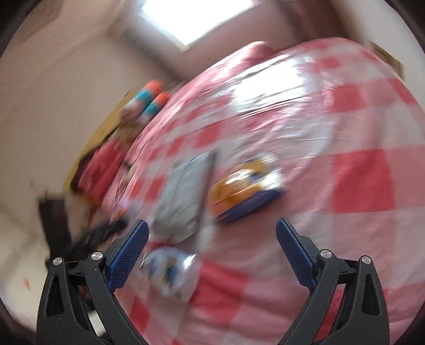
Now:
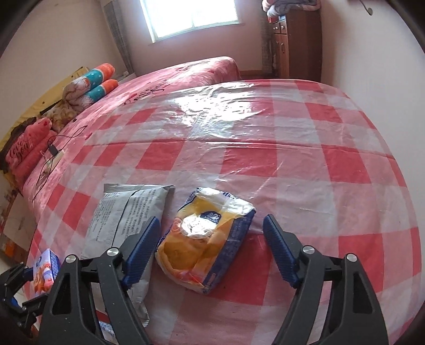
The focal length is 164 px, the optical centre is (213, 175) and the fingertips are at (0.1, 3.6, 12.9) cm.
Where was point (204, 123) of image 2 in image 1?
[237, 103]
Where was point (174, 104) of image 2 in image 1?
[217, 97]
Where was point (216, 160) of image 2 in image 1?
[244, 126]
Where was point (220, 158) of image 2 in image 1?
[247, 124]
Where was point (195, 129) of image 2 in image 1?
[231, 110]
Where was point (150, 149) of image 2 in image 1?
[203, 133]
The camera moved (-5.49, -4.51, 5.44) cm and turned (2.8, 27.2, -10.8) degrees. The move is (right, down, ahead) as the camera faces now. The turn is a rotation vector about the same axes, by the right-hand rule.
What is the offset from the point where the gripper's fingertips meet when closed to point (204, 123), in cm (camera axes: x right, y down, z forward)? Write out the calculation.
In image 1: (237, 103)
Lens distortion: too large to triangulate
Estimated depth ≈ 22.7 cm
Right of the camera ≈ -1.4 cm
Down from the camera ≈ -7.5 cm
From the fingertips = (right, down, depth) - fingertips = (-1.4, -7.5, 22.7) - (0.1, 3.6, 12.9) = (-1.5, -11.1, 9.8) cm
Between the fingers? no
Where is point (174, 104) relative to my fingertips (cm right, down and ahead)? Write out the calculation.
In image 1: (217, 97)
Lens distortion: too large to triangulate
Estimated depth ≈ 29.5 cm
Right of the camera ≈ -7.7 cm
Down from the camera ≈ -14.0 cm
From the fingertips = (right, down, depth) - fingertips = (-7.7, -14.0, 29.5) - (0.1, 3.6, 12.9) = (-7.8, -17.6, 16.6) cm
Between the fingers? no
